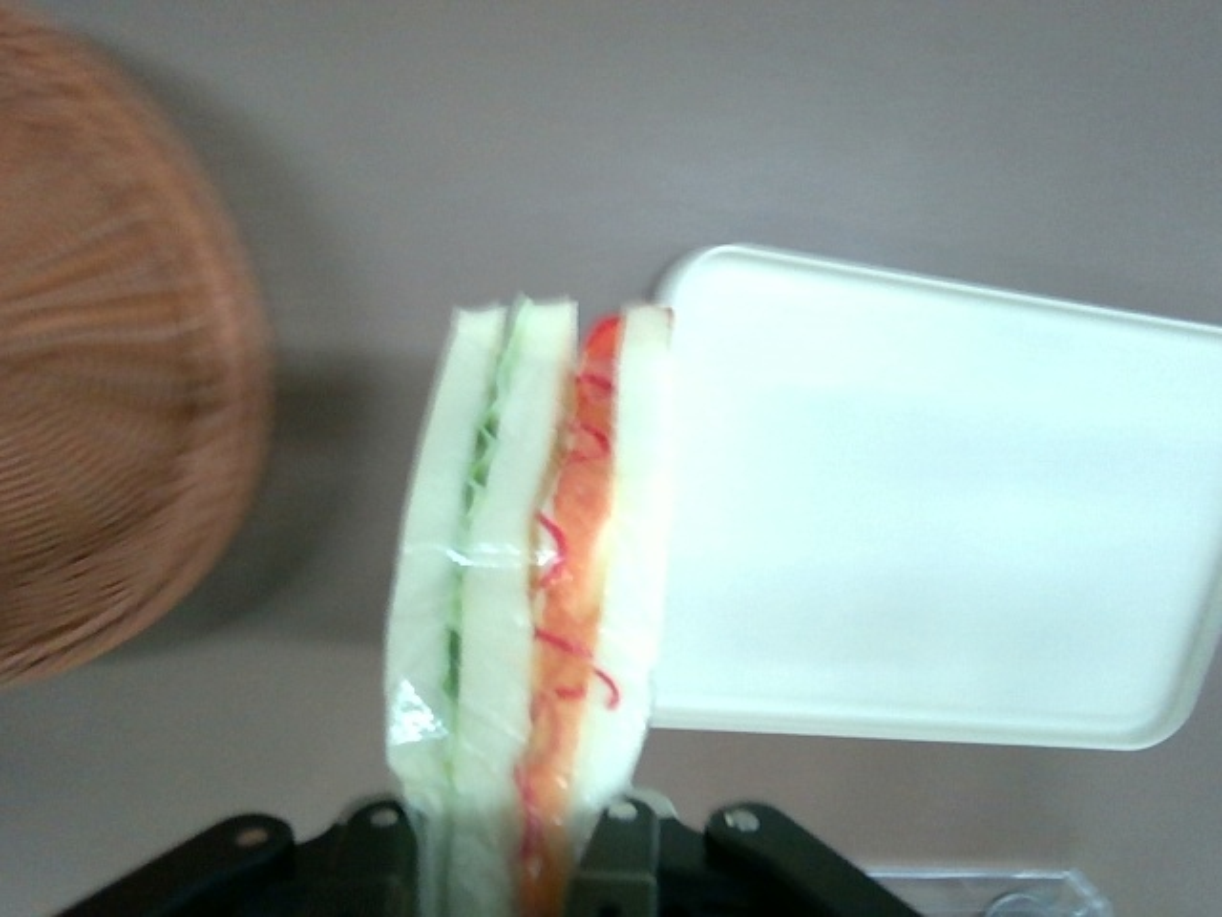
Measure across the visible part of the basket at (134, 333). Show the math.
Actual span ≈ 23.8 cm
Edges: (134, 92), (134, 633)
Span in the image = 633 − 92 = 541 px
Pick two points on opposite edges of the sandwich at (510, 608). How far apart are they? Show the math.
Actual span ≈ 4.8 cm
Edges: (391, 601), (662, 617)
Span in the image = √((662 − 391)² + (617 − 601)²) = 271 px
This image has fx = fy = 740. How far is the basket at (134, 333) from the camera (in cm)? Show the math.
Depth = focal length × actual span ÷ span in the image = 740 × 23.8 ÷ 541 = 32.6 cm
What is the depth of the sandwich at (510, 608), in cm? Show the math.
Depth = focal length × actual span ÷ span in the image = 740 × 4.8 ÷ 271 = 13.1 cm
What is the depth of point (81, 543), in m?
0.348
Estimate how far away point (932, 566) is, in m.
0.428
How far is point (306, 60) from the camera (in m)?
0.331
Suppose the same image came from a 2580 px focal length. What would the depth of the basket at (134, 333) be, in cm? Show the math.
Depth = focal length × actual span ÷ span in the image = 2580 × 23.8 ÷ 541 = 113.5 cm
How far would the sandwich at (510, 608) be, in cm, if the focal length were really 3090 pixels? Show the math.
Depth = focal length × actual span ÷ span in the image = 3090 × 4.8 ÷ 271 = 54.7 cm
